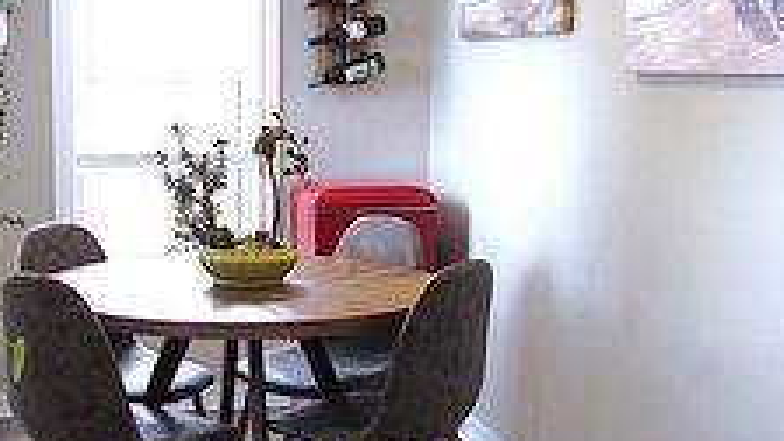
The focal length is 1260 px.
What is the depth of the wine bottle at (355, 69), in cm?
498.4
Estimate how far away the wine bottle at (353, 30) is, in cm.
495.7
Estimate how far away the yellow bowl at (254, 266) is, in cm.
327.0
